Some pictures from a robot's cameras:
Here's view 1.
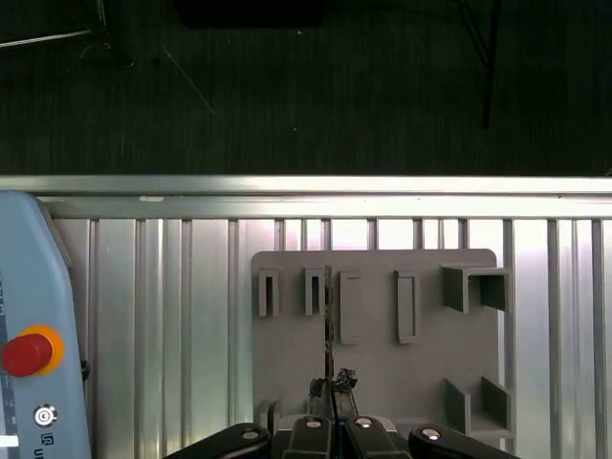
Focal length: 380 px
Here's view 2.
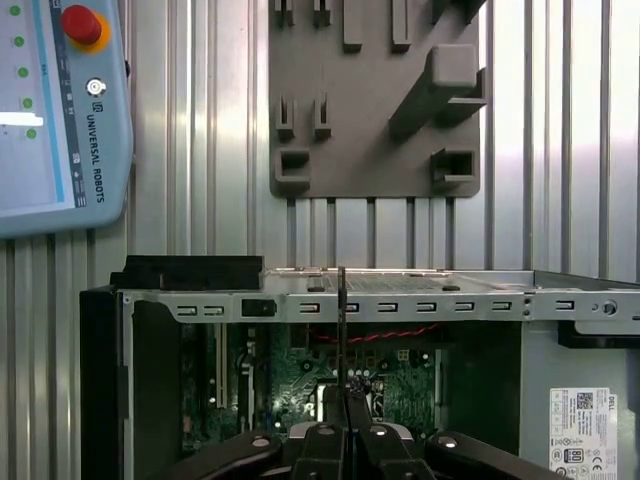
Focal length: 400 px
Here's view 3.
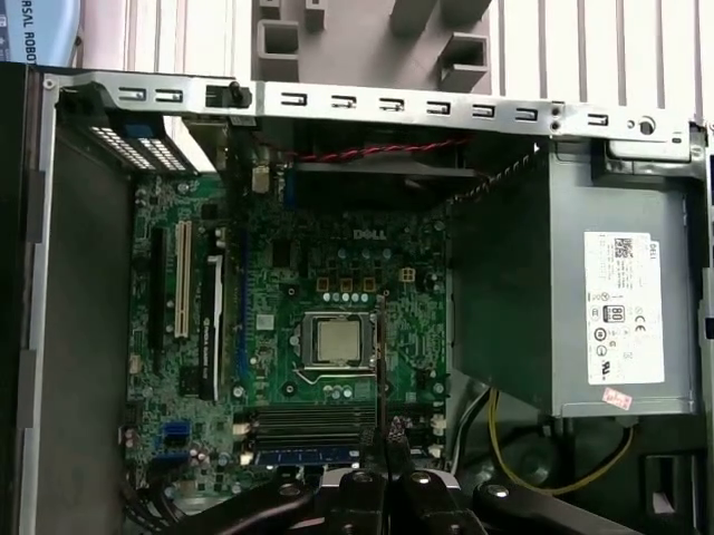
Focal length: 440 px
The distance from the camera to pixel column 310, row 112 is 196 millimeters.
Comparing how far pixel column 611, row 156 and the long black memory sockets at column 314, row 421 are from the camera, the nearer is pixel column 611, row 156.
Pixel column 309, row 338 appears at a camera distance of 339 millimeters.
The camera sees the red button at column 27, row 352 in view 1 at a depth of 264 millimeters.
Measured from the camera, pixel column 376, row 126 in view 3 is 203 millimeters away.
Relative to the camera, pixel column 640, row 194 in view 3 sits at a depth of 230 millimeters.
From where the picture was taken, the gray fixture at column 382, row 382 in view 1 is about 316 millimeters away.
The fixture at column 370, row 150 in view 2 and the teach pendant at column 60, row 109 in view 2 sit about 287 millimeters from each other.
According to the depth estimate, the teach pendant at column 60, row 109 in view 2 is 354 millimeters from the camera.
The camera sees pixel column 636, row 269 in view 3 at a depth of 227 millimeters.
